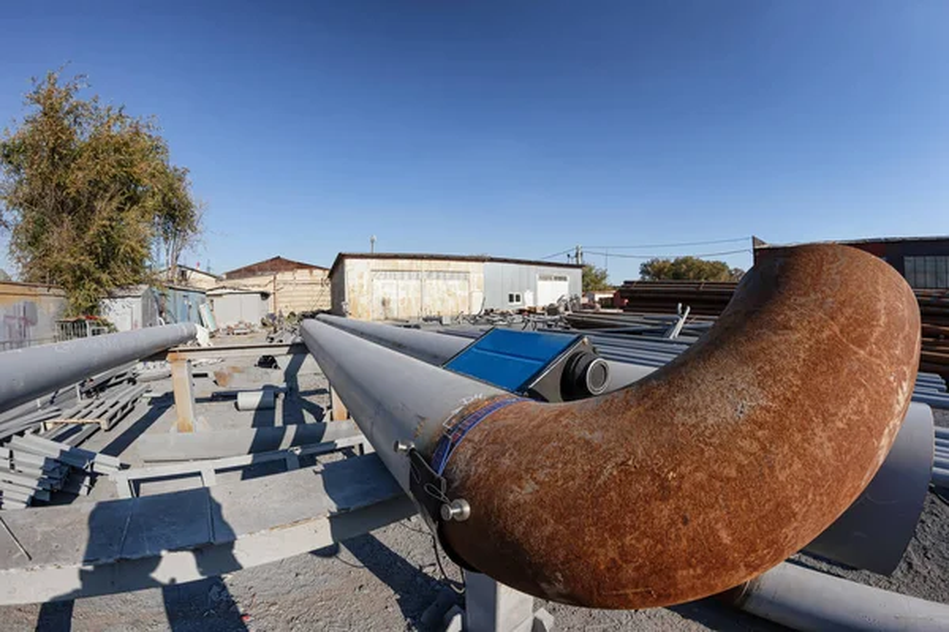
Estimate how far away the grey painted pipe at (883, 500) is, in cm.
84.1
